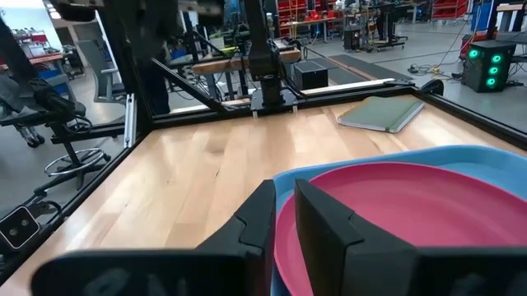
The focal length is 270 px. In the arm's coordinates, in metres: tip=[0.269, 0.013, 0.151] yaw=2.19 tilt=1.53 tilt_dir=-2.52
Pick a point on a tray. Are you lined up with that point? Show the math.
Tray: at (489, 164)
Going straight down, the gripper lands: below the picture
Gap right in the picture: about 0.294 m
Gap up in the picture: about 0.249 m
Picture right, in the arm's axes = (cos(yaw), sin(yaw)) = (cos(2.19), sin(2.19)) = (-0.580, 0.814)
Picture up, in the arm's axes = (-sin(yaw), cos(yaw)) = (-0.814, -0.580)
Move = gap right * picture right + gap up * picture up = 0.294 * (-0.580, 0.814) + 0.249 * (-0.814, -0.580) = (-0.373, 0.095) m
New position = tip + move = (0.269, 0.013) + (-0.373, 0.095) = (-0.104, 0.108) m
Length of the move = sqrt((-0.373)^2 + 0.095^2) = 0.385 m
Lined up (within 0.02 m)? 0.385 >= 0.02, so no
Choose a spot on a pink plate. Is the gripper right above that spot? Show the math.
Pink plate: at (429, 204)
Going straight down, the gripper lands: below the picture
Gap right in the picture: about 0.168 m
Gap up in the picture: about 0.176 m
Picture right, in the arm's axes = (cos(yaw), sin(yaw)) = (cos(2.19), sin(2.19)) = (-0.580, 0.814)
Picture up, in the arm's axes = (-sin(yaw), cos(yaw)) = (-0.814, -0.580)
Move = gap right * picture right + gap up * picture up = 0.168 * (-0.580, 0.814) + 0.176 * (-0.814, -0.580) = (-0.241, 0.035) m
New position = tip + move = (0.269, 0.013) + (-0.241, 0.035) = (0.028, 0.048) m
Length of the move = sqrt((-0.241)^2 + 0.035^2) = 0.244 m
Lined up (within 0.02 m)? 0.244 >= 0.02, so no
